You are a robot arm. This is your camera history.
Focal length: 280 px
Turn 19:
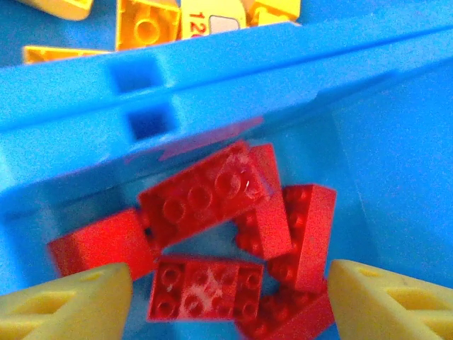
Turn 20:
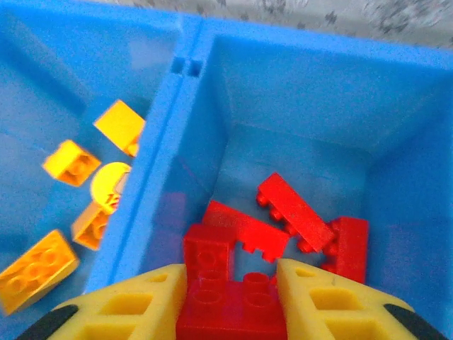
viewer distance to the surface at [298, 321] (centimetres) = 6
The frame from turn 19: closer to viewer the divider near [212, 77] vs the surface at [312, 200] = divider near [212, 77]
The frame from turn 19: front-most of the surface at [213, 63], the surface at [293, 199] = surface at [213, 63]
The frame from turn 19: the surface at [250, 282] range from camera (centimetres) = 16
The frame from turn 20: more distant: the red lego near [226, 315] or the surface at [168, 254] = surface at [168, 254]
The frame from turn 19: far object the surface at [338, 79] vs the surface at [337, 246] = surface at [337, 246]
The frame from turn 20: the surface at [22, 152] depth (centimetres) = 22
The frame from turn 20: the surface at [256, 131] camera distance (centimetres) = 25
